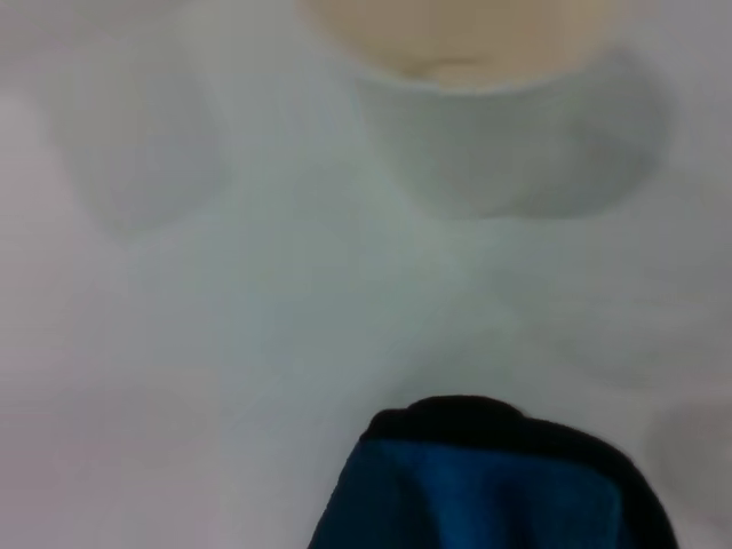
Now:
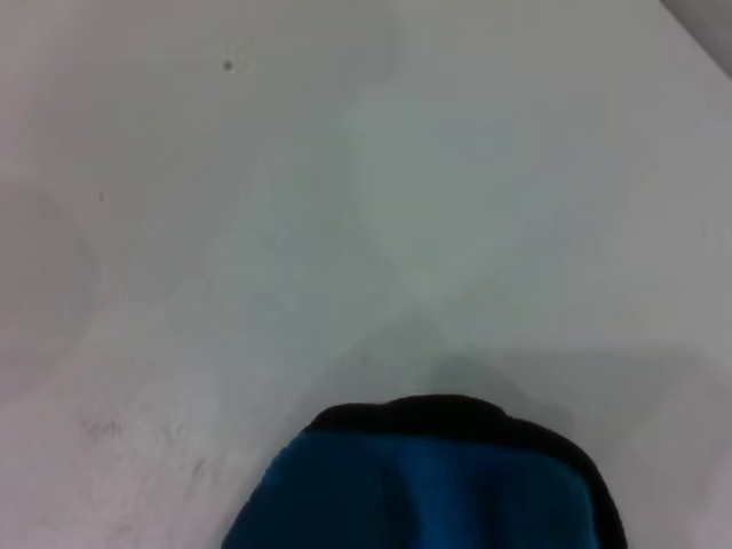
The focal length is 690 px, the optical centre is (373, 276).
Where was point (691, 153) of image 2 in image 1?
out of view
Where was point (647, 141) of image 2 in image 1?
out of view
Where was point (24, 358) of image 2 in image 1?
[716, 334]
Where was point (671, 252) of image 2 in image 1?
out of view
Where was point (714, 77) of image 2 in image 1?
out of view
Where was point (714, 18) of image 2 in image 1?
out of view
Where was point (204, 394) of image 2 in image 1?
out of view
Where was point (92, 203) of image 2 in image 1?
out of view
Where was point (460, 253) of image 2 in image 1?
out of view
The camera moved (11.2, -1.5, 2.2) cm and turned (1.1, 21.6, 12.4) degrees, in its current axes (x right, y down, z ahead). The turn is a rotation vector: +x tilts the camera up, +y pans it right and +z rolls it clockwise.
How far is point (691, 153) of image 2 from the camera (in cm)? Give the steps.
Match in image 1: out of view, so can't triangulate
Estimated depth ≈ 25.1 cm
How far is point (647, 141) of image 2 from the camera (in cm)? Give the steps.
Match in image 1: out of view, so can't triangulate
Estimated depth ≈ 24.9 cm
